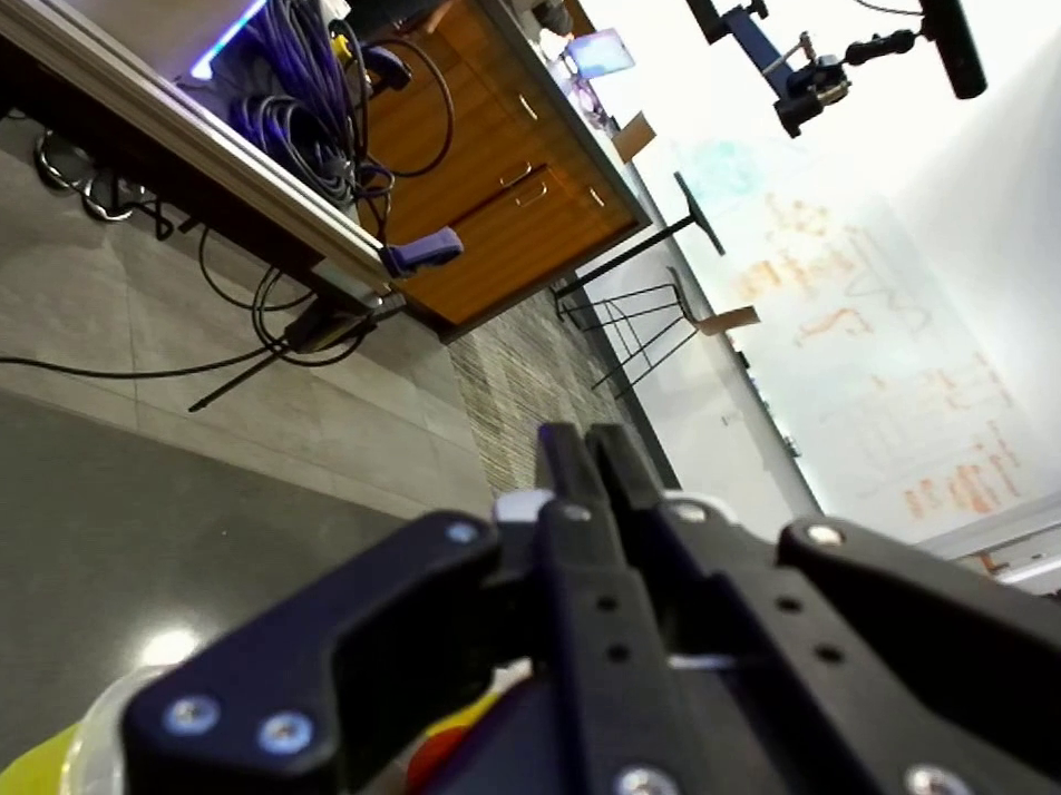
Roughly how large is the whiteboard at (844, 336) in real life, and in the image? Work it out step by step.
Real span ≈ 267.1 cm
Opposite edges: (717, 141), (965, 523)
Span in pixels = √((965 - 717)² + (523 - 141)²) = 455 px
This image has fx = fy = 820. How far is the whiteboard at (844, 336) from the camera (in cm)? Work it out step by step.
Distance = focal length × real span / span in pixels = 820 × 267.1 / 455 = 481.4 cm
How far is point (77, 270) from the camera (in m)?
1.583
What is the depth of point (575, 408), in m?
4.510
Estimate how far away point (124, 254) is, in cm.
172.6
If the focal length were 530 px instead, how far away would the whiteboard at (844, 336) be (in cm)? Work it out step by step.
Distance = focal length × real span / span in pixels = 530 × 267.1 / 455 = 311.1 cm
